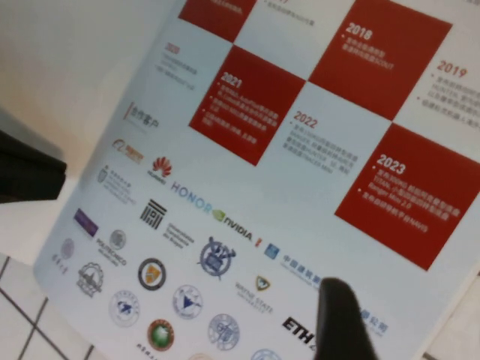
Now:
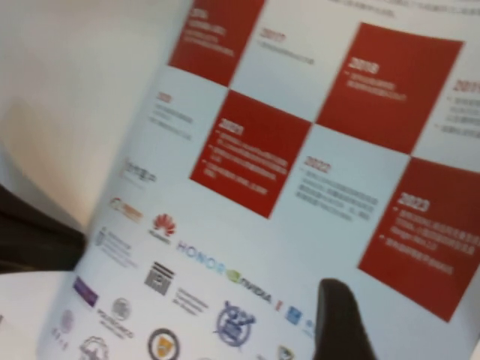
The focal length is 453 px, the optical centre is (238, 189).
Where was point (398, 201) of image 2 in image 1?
[377, 161]
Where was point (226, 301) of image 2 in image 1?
[211, 237]
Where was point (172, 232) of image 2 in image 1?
[168, 173]
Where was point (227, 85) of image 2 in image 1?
[232, 40]
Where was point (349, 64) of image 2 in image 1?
[346, 29]
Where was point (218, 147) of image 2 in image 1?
[218, 98]
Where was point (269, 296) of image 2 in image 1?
[250, 234]
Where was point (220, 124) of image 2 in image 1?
[221, 77]
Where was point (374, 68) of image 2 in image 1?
[368, 35]
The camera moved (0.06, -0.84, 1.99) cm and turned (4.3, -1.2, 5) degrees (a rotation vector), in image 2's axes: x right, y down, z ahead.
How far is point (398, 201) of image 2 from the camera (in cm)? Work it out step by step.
Same point in image 1: (377, 161)
Lens distortion: small
With the camera's turn undone = (377, 161) rotated by (-4.3, 1.2, -5) degrees = (386, 182)
Disparity in y = 182 - 201 = -19 px
Pixels from centre = 182 - 189 = -7 px
Depth = (focal length * move down - pixels from centre * move ahead) / disparity = (453 * (-0.84) - (-7) * 1.99) / (-19) = (-380.52 - (-13.93)) / (-19) = -366.59 / (-19) = 19.3 cm
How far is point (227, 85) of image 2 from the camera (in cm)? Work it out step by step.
Same point in image 1: (232, 40)
Lens distortion: small
With the camera's turn undone = (232, 40) rotated by (-4.3, 1.2, -5) degrees = (230, 77)
Disparity in y = 77 - 85 = -8 px, too small to triangulate
Estimated depth ~ 23.6 cm
